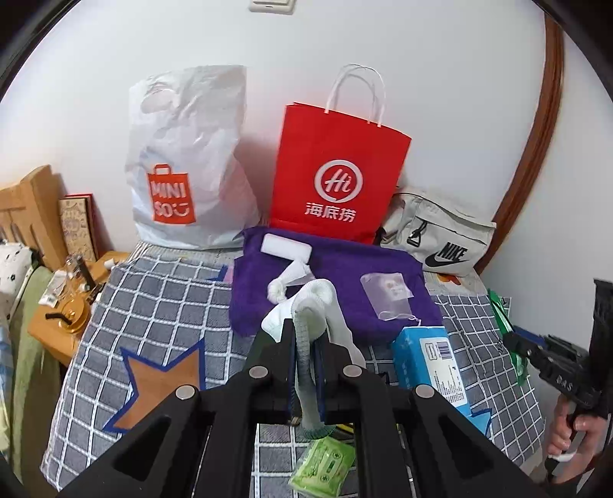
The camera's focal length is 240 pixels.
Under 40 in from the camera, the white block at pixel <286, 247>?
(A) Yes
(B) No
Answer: (A)
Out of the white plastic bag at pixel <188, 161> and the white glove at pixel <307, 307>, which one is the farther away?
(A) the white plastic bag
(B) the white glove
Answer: (A)
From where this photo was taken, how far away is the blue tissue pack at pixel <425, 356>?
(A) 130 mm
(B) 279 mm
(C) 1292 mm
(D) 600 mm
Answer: (B)
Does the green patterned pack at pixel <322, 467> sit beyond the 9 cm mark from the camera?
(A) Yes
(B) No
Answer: (A)
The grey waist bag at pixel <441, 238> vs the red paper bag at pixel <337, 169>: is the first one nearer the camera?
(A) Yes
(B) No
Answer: (B)
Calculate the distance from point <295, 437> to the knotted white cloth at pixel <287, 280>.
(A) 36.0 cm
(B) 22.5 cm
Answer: (B)
